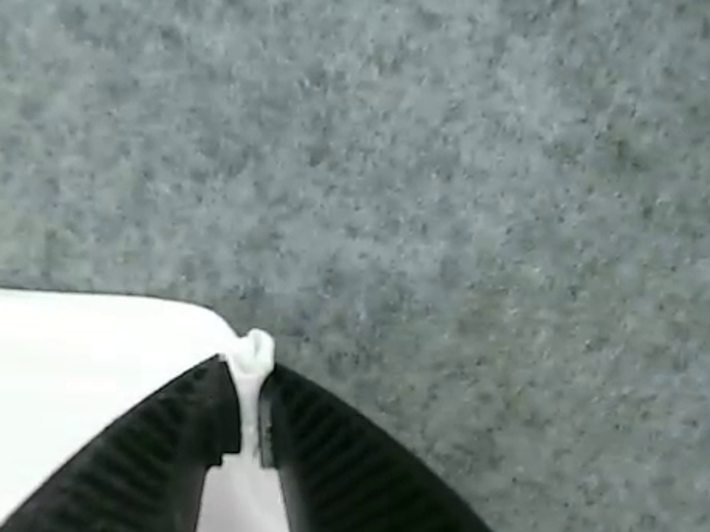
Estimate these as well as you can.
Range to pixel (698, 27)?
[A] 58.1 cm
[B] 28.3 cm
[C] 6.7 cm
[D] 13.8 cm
[D] 13.8 cm
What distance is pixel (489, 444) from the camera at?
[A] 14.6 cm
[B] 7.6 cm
[A] 14.6 cm
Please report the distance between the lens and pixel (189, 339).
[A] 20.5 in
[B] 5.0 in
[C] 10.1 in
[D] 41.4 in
[B] 5.0 in
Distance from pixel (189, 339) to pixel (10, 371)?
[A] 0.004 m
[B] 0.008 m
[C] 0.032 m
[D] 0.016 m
[C] 0.032 m
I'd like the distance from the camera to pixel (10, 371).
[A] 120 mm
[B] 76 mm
[A] 120 mm
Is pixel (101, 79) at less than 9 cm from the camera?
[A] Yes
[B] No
[B] No
